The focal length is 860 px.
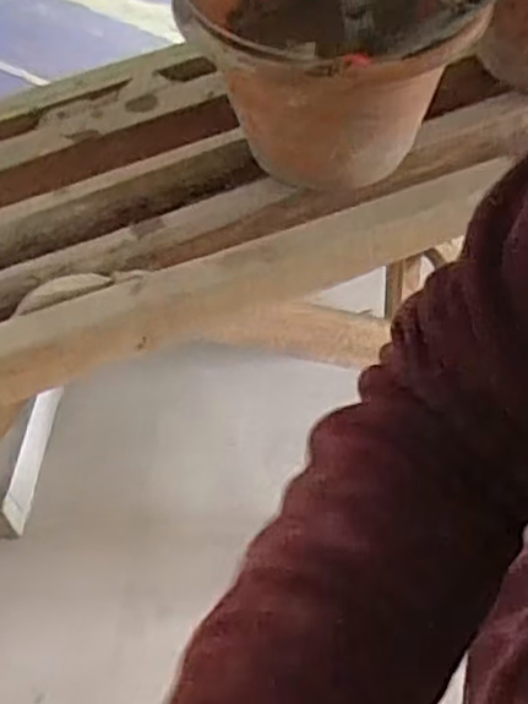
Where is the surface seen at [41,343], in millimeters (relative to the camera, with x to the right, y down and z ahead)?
(-177, -7, 692)

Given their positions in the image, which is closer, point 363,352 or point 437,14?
point 437,14

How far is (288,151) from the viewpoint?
73.6cm

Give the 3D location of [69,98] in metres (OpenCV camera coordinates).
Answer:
(-0.200, -0.260, 0.881)

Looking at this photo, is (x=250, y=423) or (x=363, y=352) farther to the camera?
(x=250, y=423)

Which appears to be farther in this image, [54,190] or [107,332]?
[54,190]

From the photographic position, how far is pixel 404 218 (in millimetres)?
754

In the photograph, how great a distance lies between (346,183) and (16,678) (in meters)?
1.00

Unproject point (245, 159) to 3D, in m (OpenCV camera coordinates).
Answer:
(-0.018, -0.185, 0.820)

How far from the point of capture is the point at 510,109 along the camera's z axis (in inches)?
32.41

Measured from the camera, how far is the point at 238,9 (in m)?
0.76

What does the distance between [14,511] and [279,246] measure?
0.93m

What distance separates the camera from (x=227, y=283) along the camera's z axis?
2.455ft

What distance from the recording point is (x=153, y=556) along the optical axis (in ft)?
5.04

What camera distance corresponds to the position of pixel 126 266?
2.516ft

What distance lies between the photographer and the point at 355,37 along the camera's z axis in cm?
73.1

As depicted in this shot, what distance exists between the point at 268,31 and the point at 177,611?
101.6cm

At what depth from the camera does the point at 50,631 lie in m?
1.43

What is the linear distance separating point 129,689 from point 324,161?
1.00m

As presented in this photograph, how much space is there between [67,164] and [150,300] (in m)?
0.20

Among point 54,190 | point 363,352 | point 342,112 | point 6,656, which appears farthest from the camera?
point 6,656

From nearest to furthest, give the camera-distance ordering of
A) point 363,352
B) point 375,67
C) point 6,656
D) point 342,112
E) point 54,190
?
point 375,67 → point 342,112 → point 54,190 → point 363,352 → point 6,656

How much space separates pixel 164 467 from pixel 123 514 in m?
0.11
